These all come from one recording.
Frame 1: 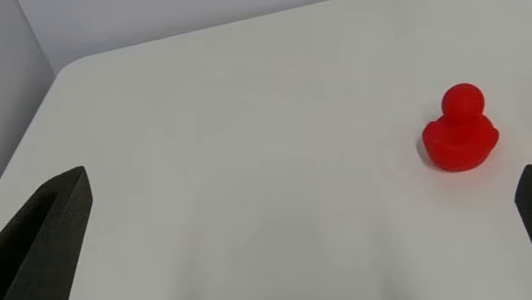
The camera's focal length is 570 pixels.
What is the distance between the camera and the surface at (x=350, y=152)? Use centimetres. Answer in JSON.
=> {"estimate_cm": 39.1}
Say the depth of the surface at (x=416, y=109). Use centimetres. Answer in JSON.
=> {"estimate_cm": 41.7}
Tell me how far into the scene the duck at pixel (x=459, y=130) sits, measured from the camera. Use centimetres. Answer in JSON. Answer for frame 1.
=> {"estimate_cm": 34.5}
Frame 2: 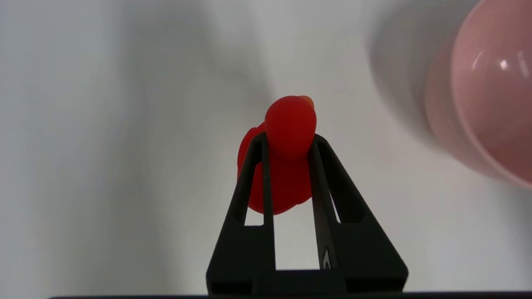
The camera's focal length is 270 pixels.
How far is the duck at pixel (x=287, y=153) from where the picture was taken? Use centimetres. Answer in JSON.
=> {"estimate_cm": 11.6}
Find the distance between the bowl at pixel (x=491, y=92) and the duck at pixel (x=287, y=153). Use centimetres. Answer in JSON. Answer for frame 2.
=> {"estimate_cm": 23.5}
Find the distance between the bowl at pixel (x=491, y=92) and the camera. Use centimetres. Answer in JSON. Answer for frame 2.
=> {"estimate_cm": 23.9}
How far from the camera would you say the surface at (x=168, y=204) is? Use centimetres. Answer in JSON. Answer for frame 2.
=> {"estimate_cm": 22.3}
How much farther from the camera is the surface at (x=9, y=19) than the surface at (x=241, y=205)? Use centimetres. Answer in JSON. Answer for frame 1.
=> {"estimate_cm": 21.8}
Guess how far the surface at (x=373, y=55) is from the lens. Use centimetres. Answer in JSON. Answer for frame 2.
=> {"estimate_cm": 24.9}
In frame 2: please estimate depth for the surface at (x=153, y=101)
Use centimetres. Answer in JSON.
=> {"estimate_cm": 23.2}
